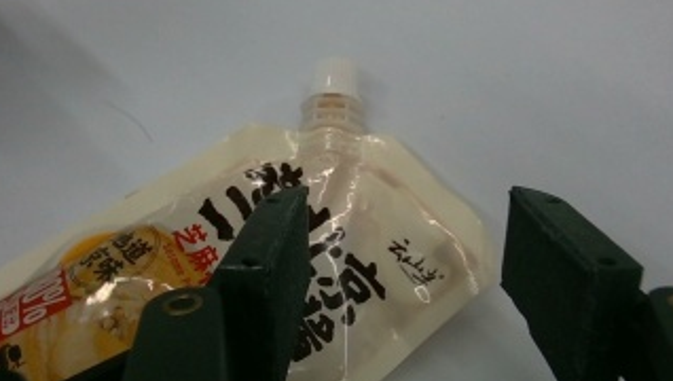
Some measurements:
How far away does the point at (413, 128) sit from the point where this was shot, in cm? 16.2 cm
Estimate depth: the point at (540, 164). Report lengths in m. 0.150 m
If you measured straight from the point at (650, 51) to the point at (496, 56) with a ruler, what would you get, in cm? 6.0 cm
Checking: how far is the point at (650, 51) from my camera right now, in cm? 16.9 cm
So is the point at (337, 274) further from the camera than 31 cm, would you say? no
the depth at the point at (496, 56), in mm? 175 mm
